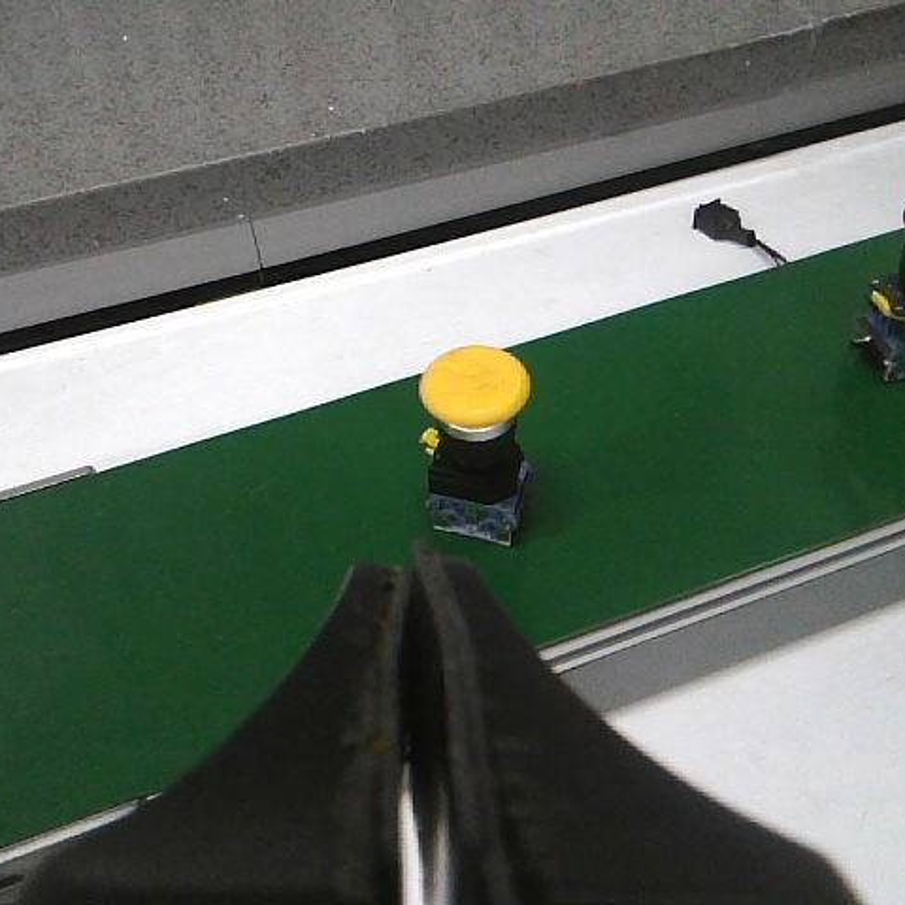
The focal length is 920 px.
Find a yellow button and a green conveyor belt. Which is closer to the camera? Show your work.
Yellow button: at (476, 387), depth ≈ 31.5 cm
Green conveyor belt: at (108, 617), depth ≈ 35.1 cm
Depths: 31.5 < 35.1
Answer: yellow button
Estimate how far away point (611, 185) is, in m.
0.630
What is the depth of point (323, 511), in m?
0.376
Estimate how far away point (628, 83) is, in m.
0.561
